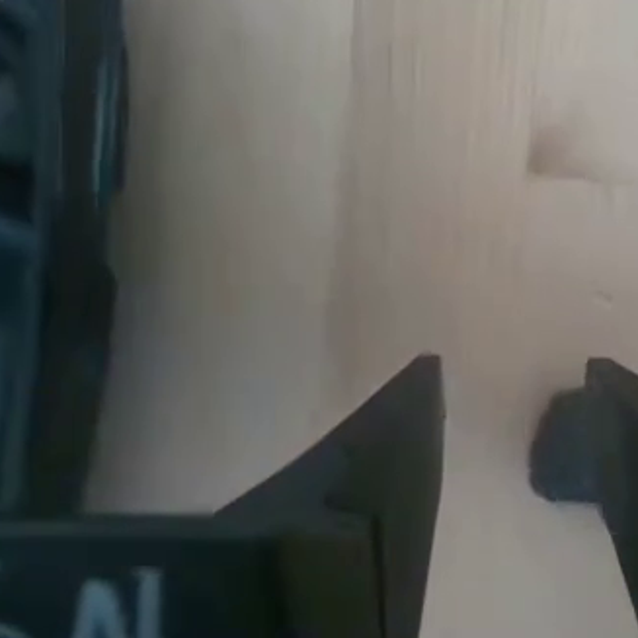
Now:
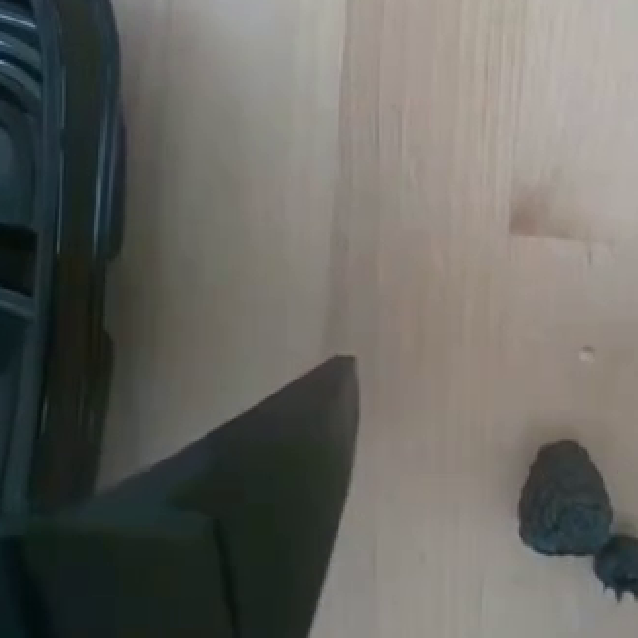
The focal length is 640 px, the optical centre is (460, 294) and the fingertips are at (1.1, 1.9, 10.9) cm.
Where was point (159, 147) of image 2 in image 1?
[164, 76]
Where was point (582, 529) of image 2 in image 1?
[593, 476]
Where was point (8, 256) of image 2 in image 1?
[7, 183]
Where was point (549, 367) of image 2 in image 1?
[563, 312]
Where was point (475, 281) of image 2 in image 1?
[490, 223]
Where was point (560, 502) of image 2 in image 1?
[571, 449]
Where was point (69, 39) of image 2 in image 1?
out of view
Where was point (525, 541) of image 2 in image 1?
[536, 489]
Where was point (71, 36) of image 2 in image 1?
out of view
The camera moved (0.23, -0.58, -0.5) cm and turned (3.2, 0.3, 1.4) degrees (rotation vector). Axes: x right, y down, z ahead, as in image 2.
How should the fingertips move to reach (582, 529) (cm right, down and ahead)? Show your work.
Same point in image 1: (593, 476)
Lens distortion: small
Corrected for the turn = (593, 476) rotated by (-3.2, -0.3, -1.4) degrees = (597, 512)
Disparity in y = 512 − 529 = -17 px
Pixels from centre = 512 − 294 = 218 px
Depth = (focal length × move down − pixels from centre × move ahead) ÷ disparity = (640 × (-0.58) − 218 × (-0.5)) ÷ (-17) = (-371.2 − (-109)) ÷ (-17) = -262.2 ÷ (-17) = 15.4 cm
Right of the camera = (x − centre x) × depth ÷ focal length = (582 − 460) × 15.4 ÷ 640 = 2.9 cm
Down from the camera = (y − centre y) × depth ÷ focal length = (529 − 294) × 15.4 ÷ 640 = 5.7 cm
From the fingertips = (right, down, depth) − fingertips = (2.9, 5.7, 15.4) − (1.1, 1.9, 10.9) = (1.8, 3.8, 4.5) cm
Between the fingers? no
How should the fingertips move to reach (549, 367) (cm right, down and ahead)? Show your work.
Same point in image 1: (563, 312)
Lens distortion: small
Corrected for the turn = (563, 312) rotated by (-3.2, -0.3, -1.4) degrees = (561, 345)
Disparity in y = 345 − 367 = -22 px
Pixels from centre = 345 − 294 = 51 px
Depth = (focal length × move down − pixels from centre × move ahead) ÷ disparity = (640 × (-0.58) − 51 × (-0.5)) ÷ (-22) = (-371.2 − (-25.5)) ÷ (-22) = -345.7 ÷ (-22) = 15.7 cm
Right of the camera = (x − centre x) × depth ÷ focal length = (549 − 460) × 15.7 ÷ 640 = 2.2 cm
Down from the camera = (y − centre y) × depth ÷ focal length = (367 − 294) × 15.7 ÷ 640 = 1.8 cm
From the fingertips = (right, down, depth) − fingertips = (2.2, 1.8, 15.7) − (1.1, 1.9, 10.9) = (1.1, -0.1, 4.8) cm
Between the fingers? no
